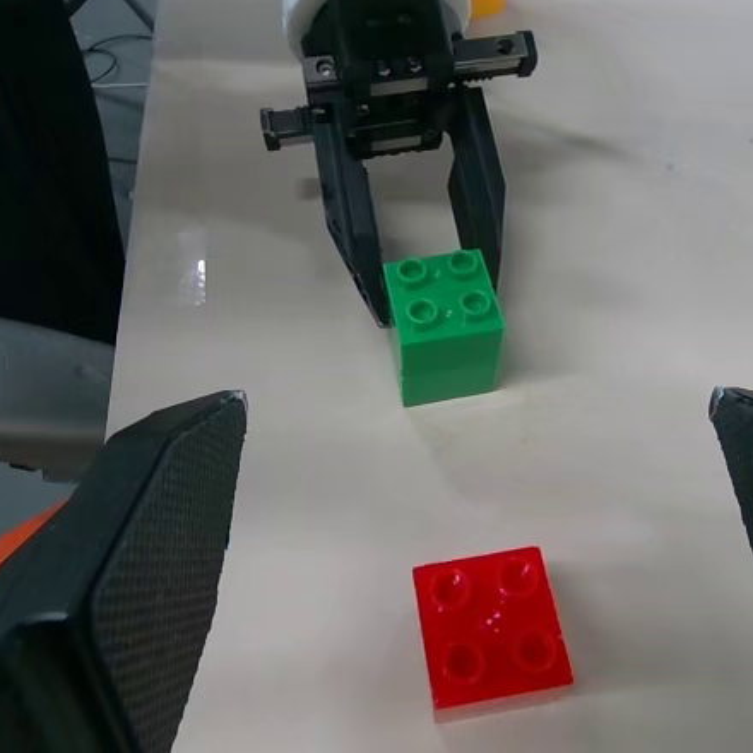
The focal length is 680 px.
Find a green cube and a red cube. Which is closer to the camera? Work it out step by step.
Green cube: at (445, 308), depth ≈ 18.8 cm
Red cube: at (490, 628), depth ≈ 13.8 cm
Depths: 13.8 < 18.8
Closer: red cube
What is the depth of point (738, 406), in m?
0.096
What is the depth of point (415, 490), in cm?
19.4
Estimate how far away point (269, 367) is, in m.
0.218
